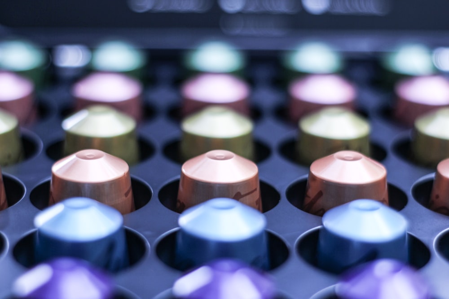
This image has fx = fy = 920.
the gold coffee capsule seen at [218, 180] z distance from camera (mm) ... 274
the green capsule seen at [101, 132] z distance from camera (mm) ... 308
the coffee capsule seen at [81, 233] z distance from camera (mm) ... 245
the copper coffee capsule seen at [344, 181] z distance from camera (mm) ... 277
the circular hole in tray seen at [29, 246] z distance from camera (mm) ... 268
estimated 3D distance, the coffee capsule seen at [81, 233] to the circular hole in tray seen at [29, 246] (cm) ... 3.1
